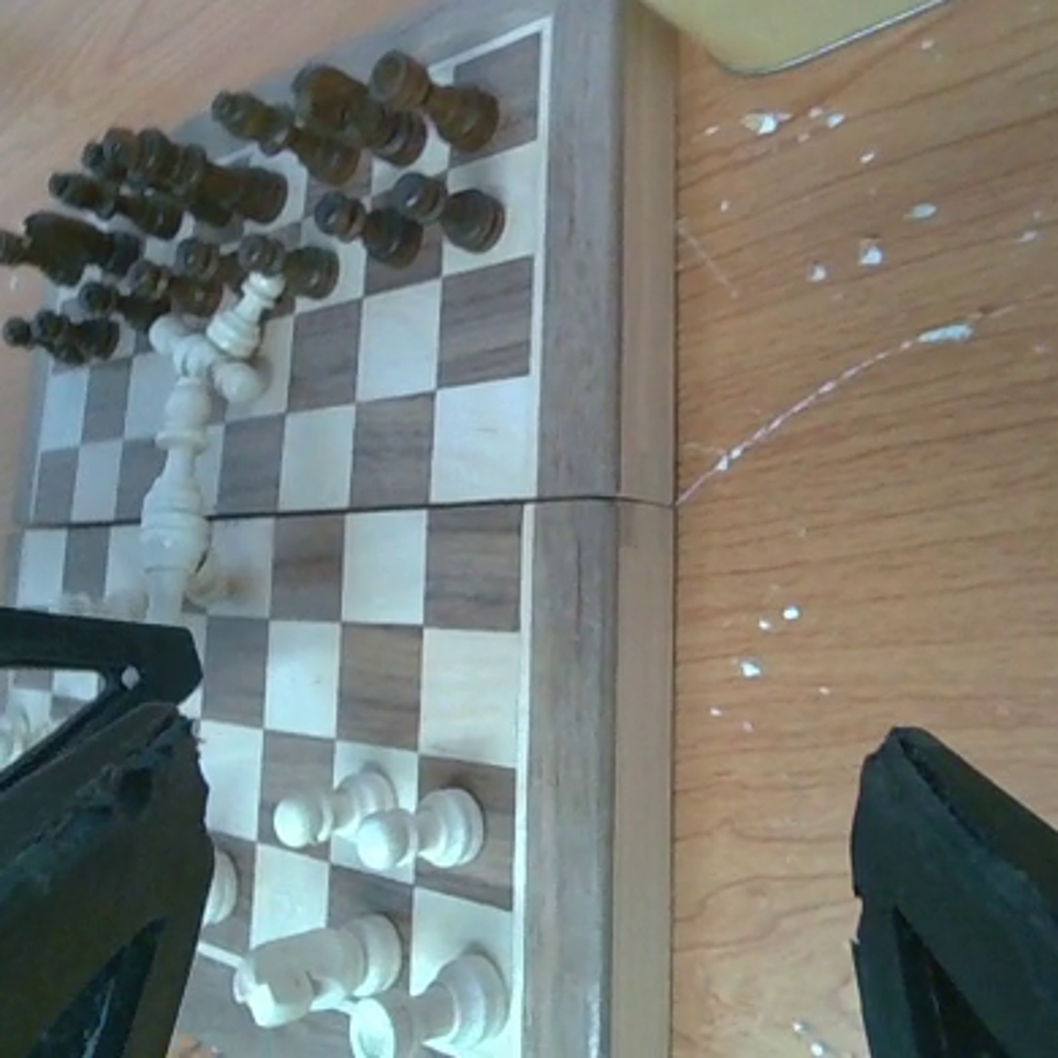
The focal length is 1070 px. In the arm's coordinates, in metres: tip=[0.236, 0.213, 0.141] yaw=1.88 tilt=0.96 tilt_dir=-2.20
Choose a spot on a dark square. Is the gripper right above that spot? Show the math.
Dark square: pixel (476, 541)
Going straight down, the gripper lands at: (1016, 710)
Gap right in the picture ≈ -0.109 m
Gap up in the picture ≈ 0.037 m
Picture right, in the arm's axes = (cos(yaw), sin(yaw)) = (cos(1.88), sin(1.88)) = (-0.304, 0.953)
Picture up, in the arm's axes = (-sin(yaw), cos(yaw)) = (-0.953, -0.304)
Move = gap right · picture right + gap up · picture up = -0.109 · (-0.304, 0.953) + 0.037 · (-0.953, -0.304) = (-0.002, -0.115) m
Goal = tip + move = (0.236, 0.213) + (-0.002, -0.115) = (0.234, 0.098) m
Length of the move = √((-0.002)² + (-0.115)²) = 0.115 m
Lined up (within 0.02 m)? 0.115 ≥ 0.02, so no
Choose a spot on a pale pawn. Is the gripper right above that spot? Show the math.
Pale pawn: pixel (313, 815)
Going straight down, the gripper lands at: (1016, 710)
Gap right in the picture ≈ -0.138 m
Gap up in the picture ≈ -0.024 m
Picture right, in the arm's axes = (cos(yaw), sin(yaw)) = (cos(1.88), sin(1.88)) = (-0.304, 0.953)
Picture up, in the arm's axes = (-sin(yaw), cos(yaw)) = (-0.953, -0.304)
Move = gap right · picture right + gap up · picture up = -0.138 · (-0.304, 0.953) + (-0.024) · (-0.953, -0.304) = (0.065, -0.124) m
Goal = tip + move = (0.236, 0.213) + (0.065, -0.124) = (0.301, 0.089) m
Length of the move = √(0.065² + (-0.124)²) = 0.140 m
Lined up (within 0.02 m)? 0.140 ≥ 0.02, so no
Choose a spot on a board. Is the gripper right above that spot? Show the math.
Board: pixel (438, 489)
Going straight down, the gripper lands at: (1016, 710)
Gap right in the picture ≈ -0.121 m
Gap up in the picture ≈ 0.050 m
Picture right, in the arm's axes = (cos(yaw), sin(yaw)) = (cos(1.88), sin(1.88)) = (-0.304, 0.953)
Picture up, in the arm's axes = (-sin(yaw), cos(yaw)) = (-0.953, -0.304)
Move = gap right · picture right + gap up · picture up = -0.121 · (-0.304, 0.953) + 0.050 · (-0.953, -0.304) = (-0.011, -0.131) m
Goal = tip + move = (0.236, 0.213) + (-0.011, -0.131) = (0.225, 0.082) m
Length of the move = √((-0.011)² + (-0.131)²) = 0.131 m
Lined up (within 0.02 m)? 0.131 ≥ 0.02, so no
